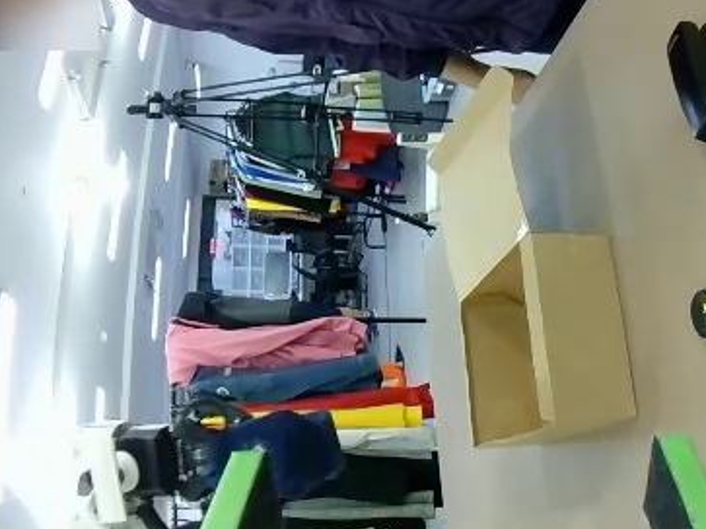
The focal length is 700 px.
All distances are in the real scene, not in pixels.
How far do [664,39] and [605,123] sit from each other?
0.127 m

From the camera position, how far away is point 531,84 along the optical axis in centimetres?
85.6

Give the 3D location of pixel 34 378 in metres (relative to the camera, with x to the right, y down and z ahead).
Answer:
(-1.978, 0.692, 4.017)

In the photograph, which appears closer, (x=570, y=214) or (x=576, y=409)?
(x=576, y=409)

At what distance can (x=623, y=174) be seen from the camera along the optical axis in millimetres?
623

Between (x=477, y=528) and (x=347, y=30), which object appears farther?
(x=477, y=528)

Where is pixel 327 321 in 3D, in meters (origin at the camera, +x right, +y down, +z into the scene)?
(-0.091, 0.201, 2.479)

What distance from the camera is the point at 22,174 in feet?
12.702

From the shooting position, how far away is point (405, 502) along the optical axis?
2.218 meters

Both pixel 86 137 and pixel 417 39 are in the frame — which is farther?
pixel 86 137

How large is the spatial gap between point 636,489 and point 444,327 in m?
0.663

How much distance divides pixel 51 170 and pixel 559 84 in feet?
14.171

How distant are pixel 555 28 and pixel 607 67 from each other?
0.227 metres

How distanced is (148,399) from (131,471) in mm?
6483

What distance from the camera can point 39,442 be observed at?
4060mm

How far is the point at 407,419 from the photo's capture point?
86.65 inches

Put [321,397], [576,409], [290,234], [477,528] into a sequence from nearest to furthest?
[576,409] < [477,528] < [321,397] < [290,234]

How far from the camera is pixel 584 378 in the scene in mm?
571

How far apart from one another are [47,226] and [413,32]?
4.098m

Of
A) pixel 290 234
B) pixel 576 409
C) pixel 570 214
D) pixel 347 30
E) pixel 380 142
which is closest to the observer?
pixel 576 409

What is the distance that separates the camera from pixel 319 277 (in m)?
6.859

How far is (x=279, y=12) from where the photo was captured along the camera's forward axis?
0.825 metres

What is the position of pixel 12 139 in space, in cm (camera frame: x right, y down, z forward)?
(-196.2, -69.5, 367.8)
